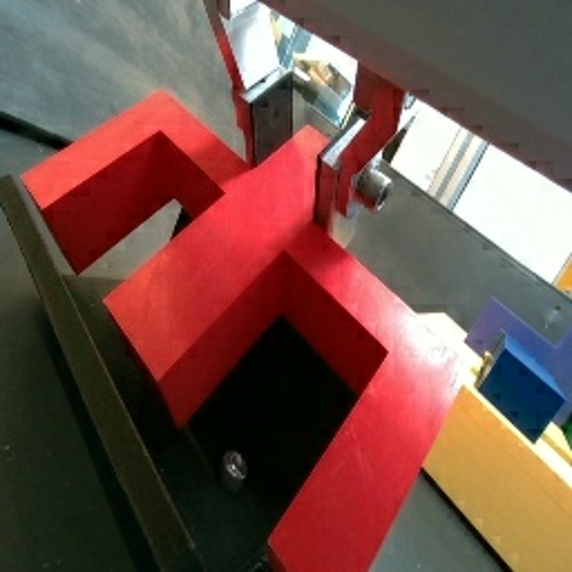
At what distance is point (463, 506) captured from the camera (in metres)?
0.215

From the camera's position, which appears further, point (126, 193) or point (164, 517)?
point (126, 193)

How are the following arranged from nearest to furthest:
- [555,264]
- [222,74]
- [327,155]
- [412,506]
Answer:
[327,155] < [412,506] < [222,74] < [555,264]

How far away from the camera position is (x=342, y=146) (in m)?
0.113

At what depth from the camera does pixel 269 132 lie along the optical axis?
13.9 centimetres

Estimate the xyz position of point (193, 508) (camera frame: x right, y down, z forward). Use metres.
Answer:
(-0.028, 0.054, 0.111)

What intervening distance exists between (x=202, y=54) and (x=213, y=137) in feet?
1.056

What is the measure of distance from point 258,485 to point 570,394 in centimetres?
31.8

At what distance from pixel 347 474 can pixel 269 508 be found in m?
0.052

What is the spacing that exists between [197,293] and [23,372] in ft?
0.216

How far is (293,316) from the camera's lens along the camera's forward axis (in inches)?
5.34

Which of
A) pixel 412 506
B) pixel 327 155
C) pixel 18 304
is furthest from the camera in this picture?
pixel 412 506

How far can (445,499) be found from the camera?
0.736ft

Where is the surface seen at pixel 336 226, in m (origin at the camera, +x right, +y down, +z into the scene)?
(0.021, -0.016, 0.129)

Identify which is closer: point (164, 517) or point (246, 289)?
point (164, 517)

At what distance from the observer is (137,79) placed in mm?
330

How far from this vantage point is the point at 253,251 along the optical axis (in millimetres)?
120

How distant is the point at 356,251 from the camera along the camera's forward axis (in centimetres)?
57.8

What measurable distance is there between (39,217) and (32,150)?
7.9cm

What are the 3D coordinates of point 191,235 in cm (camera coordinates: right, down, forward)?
(-3.1, -1.3, 12.1)

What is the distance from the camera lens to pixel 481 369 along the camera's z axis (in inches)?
11.21

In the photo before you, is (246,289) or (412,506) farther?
(412,506)

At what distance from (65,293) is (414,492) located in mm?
203
